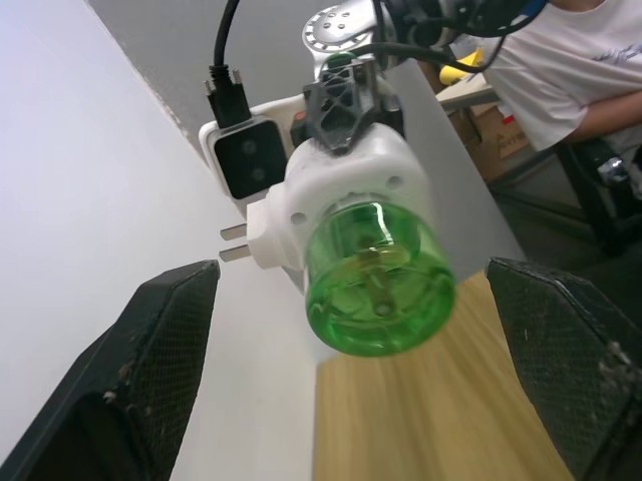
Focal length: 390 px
Comparing the green liquid bottle and the white shirt, the smaller distance from the camera belongs to the green liquid bottle.
The green liquid bottle has a width of 4.1 cm.
The actual distance between the green liquid bottle at (379,295) and the white shirt at (572,60) is close to 96.7 cm.
